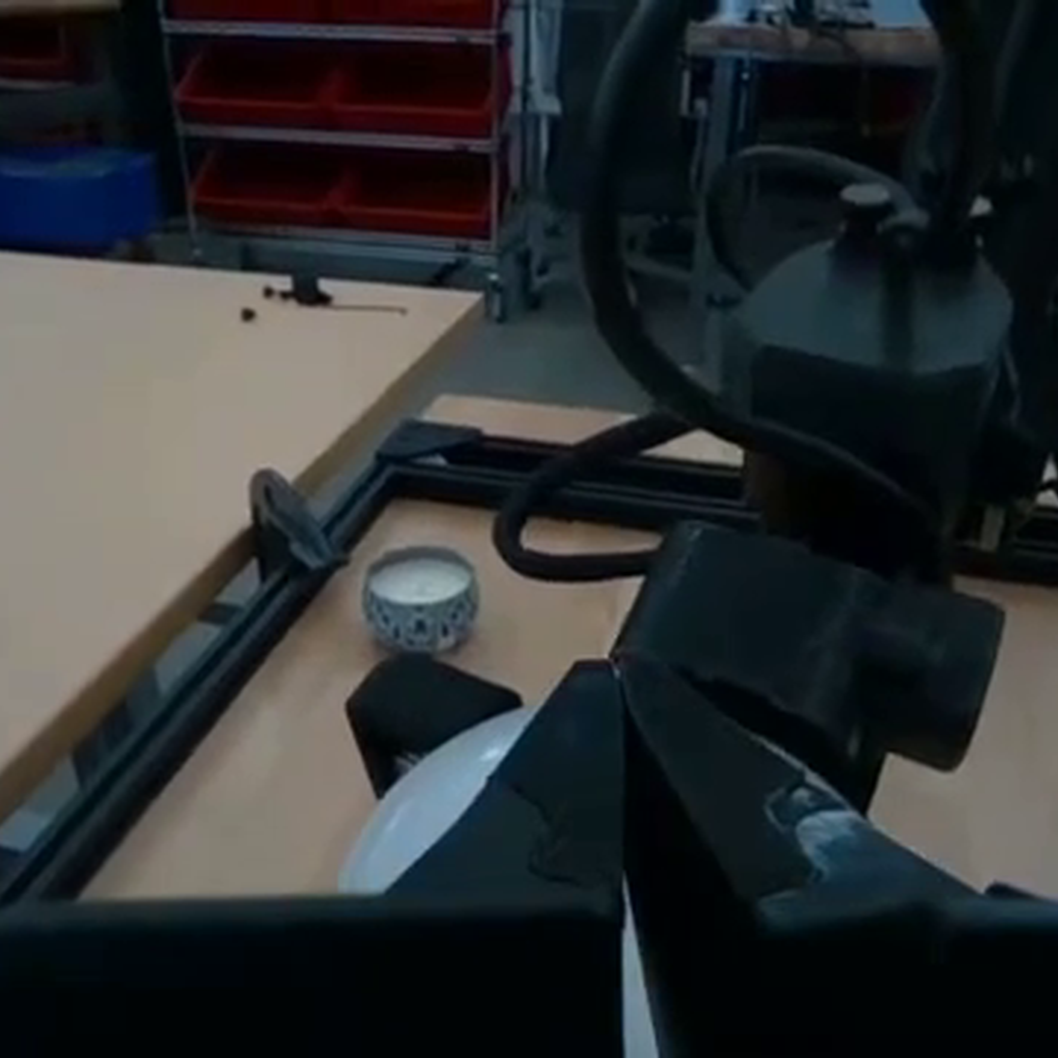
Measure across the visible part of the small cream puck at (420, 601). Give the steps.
Actual size: about 6.3 cm
Edge pixels: (362, 601), (477, 601)
Size in pixels = 477 - 362 = 115 px
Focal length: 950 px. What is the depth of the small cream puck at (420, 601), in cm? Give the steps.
Depth = focal length * actual size / size in pixels = 950 * 6.3 / 115 = 52.0 cm
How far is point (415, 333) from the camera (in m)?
0.956
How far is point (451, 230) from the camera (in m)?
3.249
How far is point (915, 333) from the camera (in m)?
0.202
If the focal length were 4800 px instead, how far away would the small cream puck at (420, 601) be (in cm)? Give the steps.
Depth = focal length * actual size / size in pixels = 4800 * 6.3 / 115 = 263.0 cm
